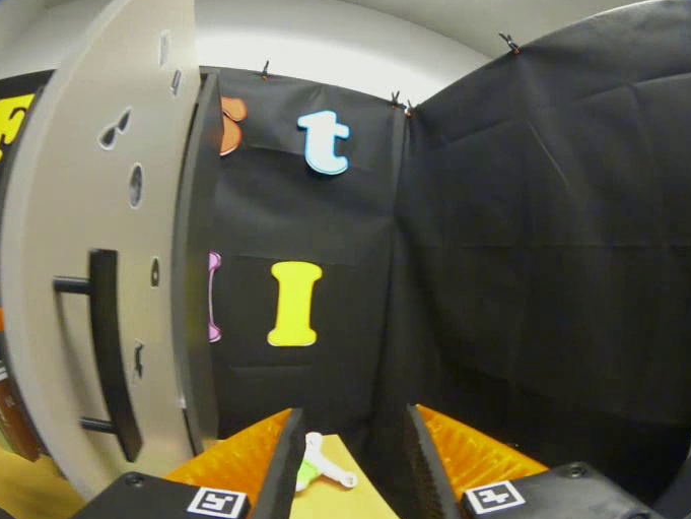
Looking through the camera, the surface at [445, 177] is about 98.9 cm away.
From the surface at [406, 167] to the surface at [194, 440] it is 117.3 cm.
The direct distance between the surface at [318, 257] and the surface at [323, 246] works out to 4.6 cm.
Along the optical axis, the surface at [318, 257] is offset behind the surface at [161, 88] by 81.8 cm.
The surface at [406, 167] has a depth from the camera of 118.6 cm.
The depth at the surface at [352, 338] is 115.1 cm.
